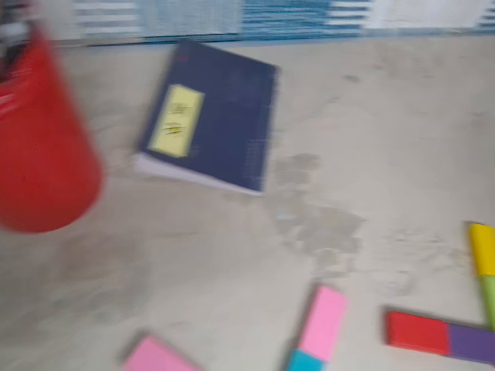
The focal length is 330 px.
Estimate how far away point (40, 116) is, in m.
0.222
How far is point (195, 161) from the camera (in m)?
0.339
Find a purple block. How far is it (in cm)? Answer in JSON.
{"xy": [475, 345], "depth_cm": 33.4}
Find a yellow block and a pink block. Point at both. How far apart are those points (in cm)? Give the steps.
Yellow block: pixel (482, 235), depth ≈ 40.4 cm
Pink block: pixel (157, 368), depth ≈ 25.9 cm
Difference across the image ≈ 34.7 cm
Depth difference = 40.4 − 25.9 = 14.5 cm
Distance = √(difference across the image² + depth difference²) = √(34.7² + 14.5²) = 37.6 cm
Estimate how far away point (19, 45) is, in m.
0.205
